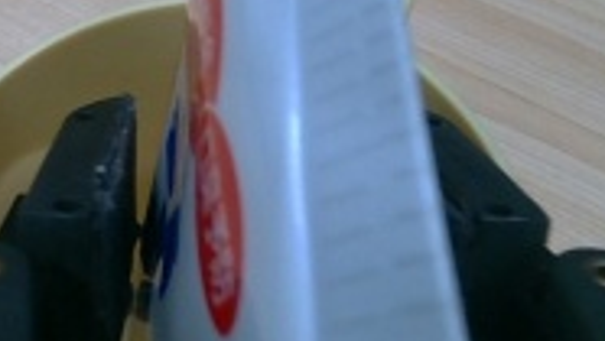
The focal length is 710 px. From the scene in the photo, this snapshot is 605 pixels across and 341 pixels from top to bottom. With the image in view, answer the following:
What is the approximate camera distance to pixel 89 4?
23.5 cm

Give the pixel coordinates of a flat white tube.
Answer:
(304, 183)

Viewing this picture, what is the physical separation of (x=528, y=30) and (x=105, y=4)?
0.481 feet

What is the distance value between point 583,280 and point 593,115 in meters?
0.181

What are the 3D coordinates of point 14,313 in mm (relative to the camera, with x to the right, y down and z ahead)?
(-26, 13, 61)

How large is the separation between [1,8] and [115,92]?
15.7cm

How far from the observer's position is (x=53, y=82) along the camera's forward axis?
0.109 metres

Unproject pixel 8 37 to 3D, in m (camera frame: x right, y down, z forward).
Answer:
(-0.099, -0.045, 0.224)

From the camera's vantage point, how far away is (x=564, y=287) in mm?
74

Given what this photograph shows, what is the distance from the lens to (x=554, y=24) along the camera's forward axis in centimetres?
25.9

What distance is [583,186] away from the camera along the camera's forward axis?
0.228 meters

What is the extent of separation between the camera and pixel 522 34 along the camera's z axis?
0.255 metres

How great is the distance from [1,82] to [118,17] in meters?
0.021

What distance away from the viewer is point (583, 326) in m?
0.069

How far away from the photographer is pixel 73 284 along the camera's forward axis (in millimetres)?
73
